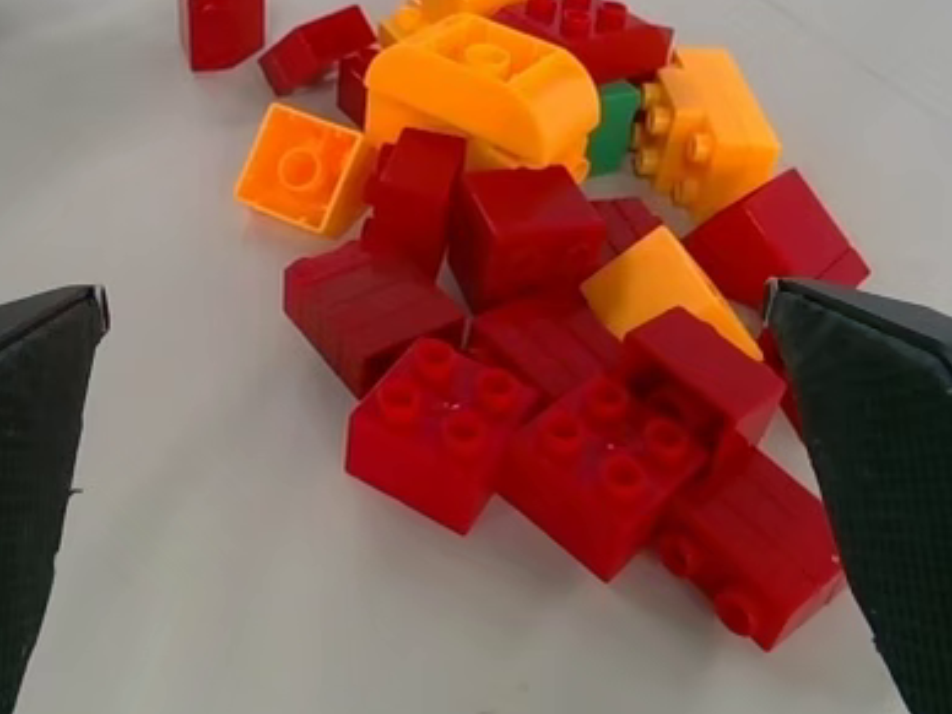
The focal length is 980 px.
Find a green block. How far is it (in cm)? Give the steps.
Location: (619, 99)
Endpoints: (603, 172), (623, 81)
Span in the image = √((623 - 603)² + (172 - 81)²) = 93 px
Actual span ≈ 3.0 cm
Depth = focal length · actual span / span in the image = 980 · 3.0 / 93 = 31.6 cm
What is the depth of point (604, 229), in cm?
24.9
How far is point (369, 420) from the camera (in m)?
0.204
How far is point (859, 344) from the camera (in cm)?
8.5
